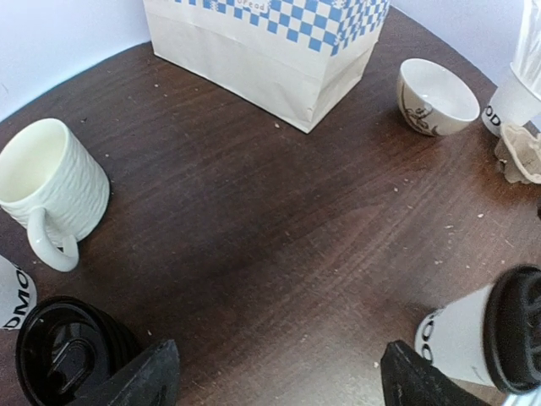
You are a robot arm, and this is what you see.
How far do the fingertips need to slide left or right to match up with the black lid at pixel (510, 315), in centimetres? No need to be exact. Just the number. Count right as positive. 13
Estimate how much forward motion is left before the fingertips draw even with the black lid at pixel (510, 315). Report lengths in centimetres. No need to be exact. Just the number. 2
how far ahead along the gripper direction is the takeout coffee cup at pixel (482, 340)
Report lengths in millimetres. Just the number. 22
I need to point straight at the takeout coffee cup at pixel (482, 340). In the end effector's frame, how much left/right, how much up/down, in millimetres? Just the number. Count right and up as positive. 119, -35
